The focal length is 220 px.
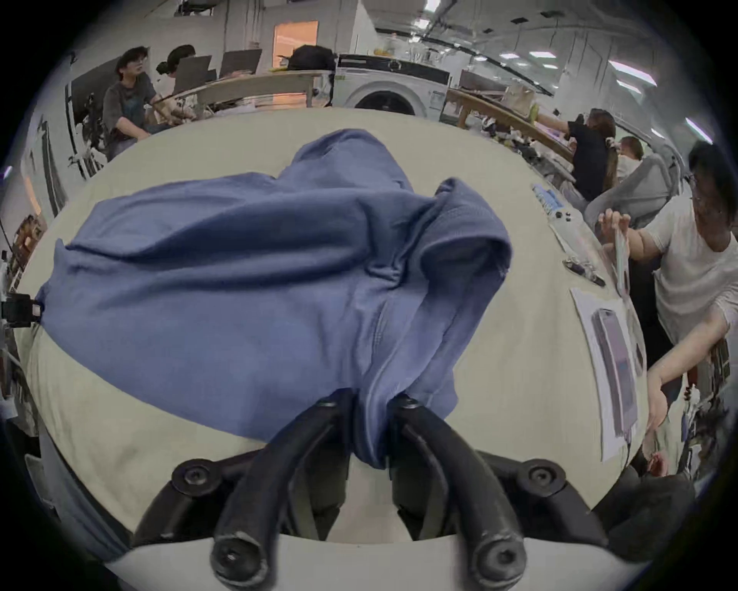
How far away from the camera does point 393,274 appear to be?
14.0cm

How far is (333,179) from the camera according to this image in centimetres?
17.2

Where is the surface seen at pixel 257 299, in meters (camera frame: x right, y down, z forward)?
(-0.070, 0.003, 0.127)

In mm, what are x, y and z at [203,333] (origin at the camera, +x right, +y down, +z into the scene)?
(-106, 24, 113)

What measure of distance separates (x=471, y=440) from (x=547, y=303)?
0.540ft

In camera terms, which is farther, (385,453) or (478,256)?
(478,256)

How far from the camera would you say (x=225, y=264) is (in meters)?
0.135

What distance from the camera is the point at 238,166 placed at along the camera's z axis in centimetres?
24.9

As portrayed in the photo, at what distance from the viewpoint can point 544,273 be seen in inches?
8.06

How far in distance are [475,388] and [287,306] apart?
0.132 m

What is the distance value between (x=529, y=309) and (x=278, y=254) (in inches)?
8.62

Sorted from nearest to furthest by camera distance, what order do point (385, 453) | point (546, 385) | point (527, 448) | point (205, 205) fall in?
point (385, 453)
point (527, 448)
point (546, 385)
point (205, 205)

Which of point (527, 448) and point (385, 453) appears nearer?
point (385, 453)

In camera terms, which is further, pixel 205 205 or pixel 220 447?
pixel 205 205

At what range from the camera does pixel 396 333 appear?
0.373 feet

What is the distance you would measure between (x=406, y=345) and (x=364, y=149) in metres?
0.223

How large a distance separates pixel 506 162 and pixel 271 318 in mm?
731

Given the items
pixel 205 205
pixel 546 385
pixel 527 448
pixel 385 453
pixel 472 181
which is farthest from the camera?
pixel 472 181

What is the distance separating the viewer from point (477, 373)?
13.2 centimetres

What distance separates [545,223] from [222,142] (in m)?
0.653

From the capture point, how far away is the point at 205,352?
0.352 feet

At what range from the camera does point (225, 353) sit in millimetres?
108

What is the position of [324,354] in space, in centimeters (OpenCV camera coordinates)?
(-2.4, 3.1, 11.2)
